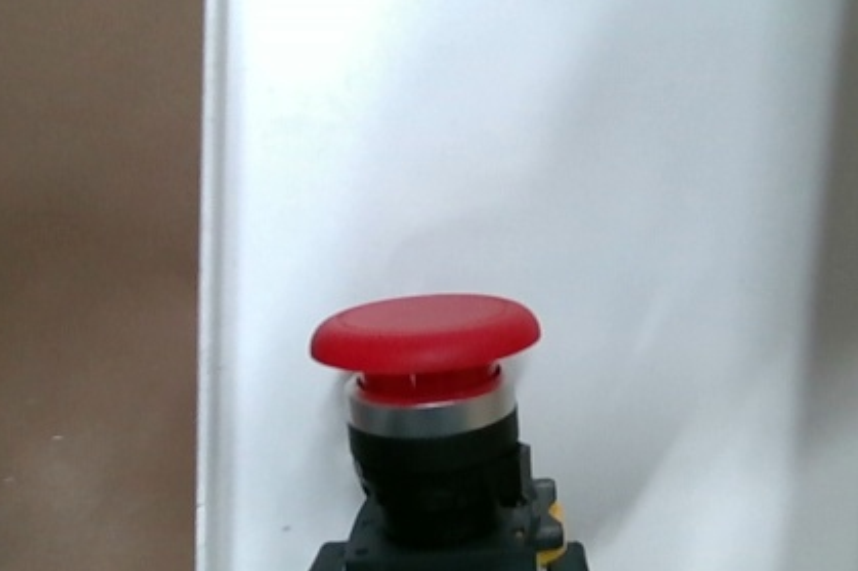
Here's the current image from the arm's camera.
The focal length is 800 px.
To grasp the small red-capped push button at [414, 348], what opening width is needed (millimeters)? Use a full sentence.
A grasp on the small red-capped push button at [414, 348] requires a jaw opening of about 35 millimeters.
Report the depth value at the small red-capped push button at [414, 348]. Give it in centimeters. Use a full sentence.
The small red-capped push button at [414, 348] has a depth from the camera of 12.7 centimeters.
